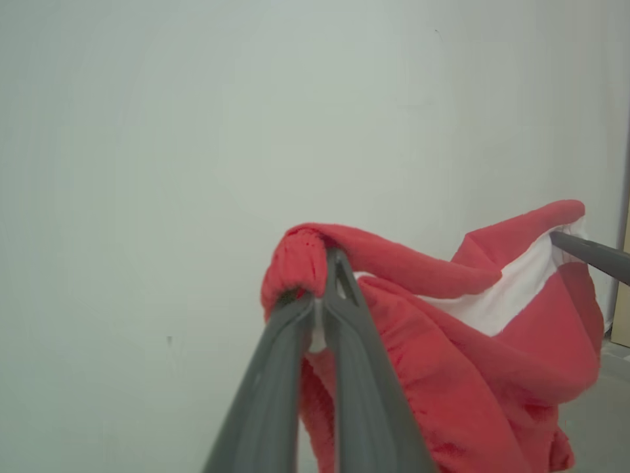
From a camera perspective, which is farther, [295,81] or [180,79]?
[295,81]

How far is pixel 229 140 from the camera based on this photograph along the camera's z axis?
393 mm

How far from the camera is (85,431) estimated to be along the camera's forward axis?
1.046 feet

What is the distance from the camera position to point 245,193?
1.340 ft

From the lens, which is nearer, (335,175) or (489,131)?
(335,175)

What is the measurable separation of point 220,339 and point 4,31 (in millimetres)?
378

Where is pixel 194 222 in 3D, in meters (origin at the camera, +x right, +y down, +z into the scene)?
(-0.142, -0.017, 0.377)

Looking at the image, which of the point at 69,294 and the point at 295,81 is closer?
the point at 69,294

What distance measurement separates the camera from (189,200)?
373mm

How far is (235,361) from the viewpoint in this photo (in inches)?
15.96

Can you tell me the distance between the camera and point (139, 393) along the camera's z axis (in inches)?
13.65

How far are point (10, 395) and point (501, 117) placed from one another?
911 mm

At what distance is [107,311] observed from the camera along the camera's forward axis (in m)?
0.33

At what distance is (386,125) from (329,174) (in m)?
0.14

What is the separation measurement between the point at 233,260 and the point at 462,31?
608 mm

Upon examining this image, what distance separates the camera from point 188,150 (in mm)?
369

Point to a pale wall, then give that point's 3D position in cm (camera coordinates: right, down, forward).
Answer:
(90, 131), at (-22.7, -10.6, 32.0)

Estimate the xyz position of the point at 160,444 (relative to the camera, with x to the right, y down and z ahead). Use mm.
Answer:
(-183, 247, 359)
